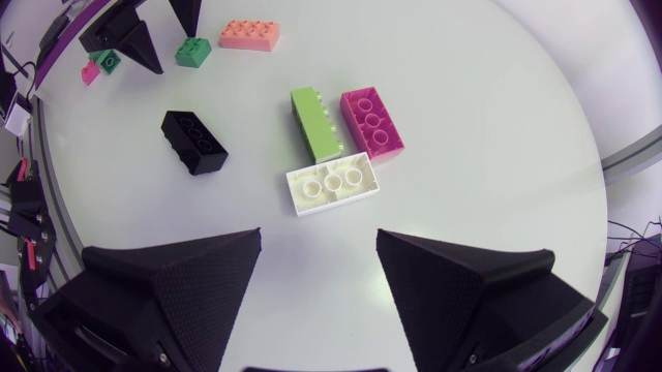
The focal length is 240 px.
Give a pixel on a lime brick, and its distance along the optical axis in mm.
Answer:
(314, 122), 173 mm

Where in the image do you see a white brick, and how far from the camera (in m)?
[333,185], 0.171 m

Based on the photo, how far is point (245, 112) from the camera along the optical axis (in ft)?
0.677

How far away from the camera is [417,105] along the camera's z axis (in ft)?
0.722

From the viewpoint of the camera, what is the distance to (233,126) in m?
0.202

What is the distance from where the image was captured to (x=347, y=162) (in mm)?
177

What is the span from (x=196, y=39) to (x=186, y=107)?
8.5 centimetres

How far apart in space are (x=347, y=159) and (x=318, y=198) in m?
0.036

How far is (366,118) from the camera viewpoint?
187 millimetres

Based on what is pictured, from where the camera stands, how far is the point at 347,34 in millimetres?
244

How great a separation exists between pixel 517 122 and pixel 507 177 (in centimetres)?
9.5

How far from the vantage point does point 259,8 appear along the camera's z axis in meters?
0.255

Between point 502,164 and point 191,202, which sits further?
point 502,164

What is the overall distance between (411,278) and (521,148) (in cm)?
26.9

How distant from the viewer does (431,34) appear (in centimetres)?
26.0

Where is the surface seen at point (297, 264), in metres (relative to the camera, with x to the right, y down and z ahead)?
(-0.019, 0.069, 0.172)

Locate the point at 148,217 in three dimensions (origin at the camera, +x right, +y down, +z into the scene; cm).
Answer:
(-16.1, 4.0, 17.2)

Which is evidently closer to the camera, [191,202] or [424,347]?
[424,347]

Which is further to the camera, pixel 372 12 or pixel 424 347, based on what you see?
pixel 372 12
